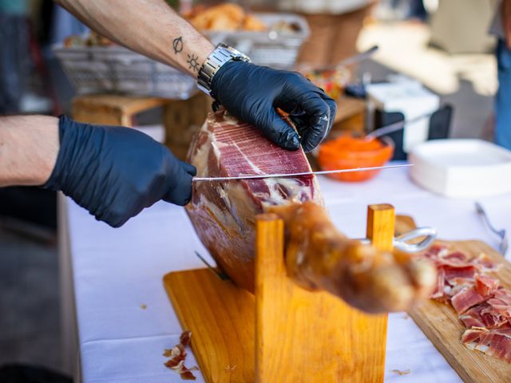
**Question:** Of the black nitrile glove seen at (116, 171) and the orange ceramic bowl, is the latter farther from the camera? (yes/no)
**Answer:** yes

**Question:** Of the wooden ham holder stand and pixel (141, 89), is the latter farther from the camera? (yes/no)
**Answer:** yes

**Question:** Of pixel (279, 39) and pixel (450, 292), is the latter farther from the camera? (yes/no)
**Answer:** no

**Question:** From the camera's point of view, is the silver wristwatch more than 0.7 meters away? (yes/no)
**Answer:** yes

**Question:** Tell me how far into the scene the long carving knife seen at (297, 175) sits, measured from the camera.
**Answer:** 1.10 meters

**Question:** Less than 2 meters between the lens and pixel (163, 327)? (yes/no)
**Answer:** yes

